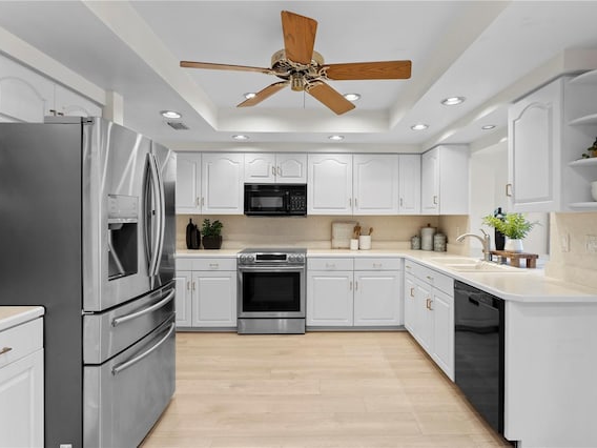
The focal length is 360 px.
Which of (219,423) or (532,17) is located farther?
(219,423)

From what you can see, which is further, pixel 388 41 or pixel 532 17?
pixel 388 41

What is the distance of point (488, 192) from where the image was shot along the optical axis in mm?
3854

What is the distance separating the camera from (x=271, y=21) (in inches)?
81.8

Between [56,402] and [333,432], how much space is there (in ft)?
4.83

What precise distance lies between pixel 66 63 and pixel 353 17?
1651mm

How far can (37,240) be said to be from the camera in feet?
5.48

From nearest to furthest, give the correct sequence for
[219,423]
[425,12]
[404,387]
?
[425,12] < [219,423] < [404,387]

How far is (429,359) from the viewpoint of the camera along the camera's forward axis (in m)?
3.23

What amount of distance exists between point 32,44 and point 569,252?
3.32 metres

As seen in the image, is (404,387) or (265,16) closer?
(265,16)

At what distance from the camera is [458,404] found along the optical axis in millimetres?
2449

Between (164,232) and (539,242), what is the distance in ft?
11.0

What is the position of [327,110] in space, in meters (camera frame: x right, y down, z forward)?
(0.31, -1.18, 3.73)

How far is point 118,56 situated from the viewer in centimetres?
200

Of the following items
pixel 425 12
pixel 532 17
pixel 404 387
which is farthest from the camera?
pixel 404 387

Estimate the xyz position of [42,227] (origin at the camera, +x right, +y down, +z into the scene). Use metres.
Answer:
(-1.15, 0.02, 1.67)

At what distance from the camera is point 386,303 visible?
3.99 m

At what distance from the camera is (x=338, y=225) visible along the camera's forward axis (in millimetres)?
4626

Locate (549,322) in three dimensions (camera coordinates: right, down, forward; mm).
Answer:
(1372, 538, 1898)

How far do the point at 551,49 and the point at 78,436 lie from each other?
3003mm

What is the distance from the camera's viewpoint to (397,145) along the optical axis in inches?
169

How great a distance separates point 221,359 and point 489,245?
8.87 ft
